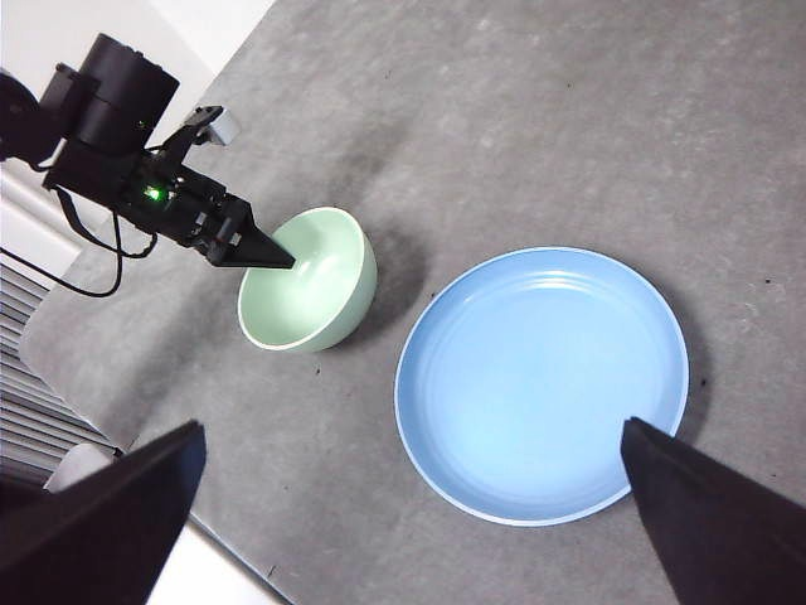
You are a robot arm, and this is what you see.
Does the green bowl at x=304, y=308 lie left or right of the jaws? Should be left.
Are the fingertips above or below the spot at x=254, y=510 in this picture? In the picture, the fingertips are above the spot at x=254, y=510.
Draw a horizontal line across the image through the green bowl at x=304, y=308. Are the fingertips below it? Yes.
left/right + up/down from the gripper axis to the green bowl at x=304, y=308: It's 10.0 cm left and 12.3 cm down in the gripper's frame.
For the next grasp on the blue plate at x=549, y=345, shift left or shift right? Pretty sure it's right.
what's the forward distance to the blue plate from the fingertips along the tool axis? Something like 26.5 cm.
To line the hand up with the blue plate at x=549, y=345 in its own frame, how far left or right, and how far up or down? It's 9.8 cm right and 10.6 cm down.
